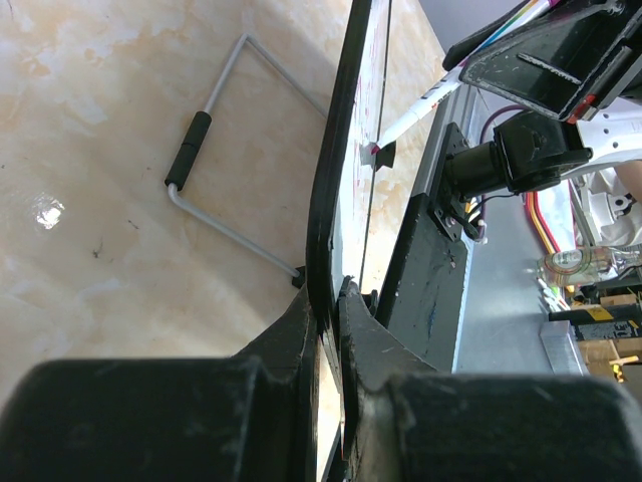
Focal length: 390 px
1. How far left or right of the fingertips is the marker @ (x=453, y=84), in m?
0.073 m right
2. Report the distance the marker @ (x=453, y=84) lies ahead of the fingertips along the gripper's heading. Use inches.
approx. 5.5 in
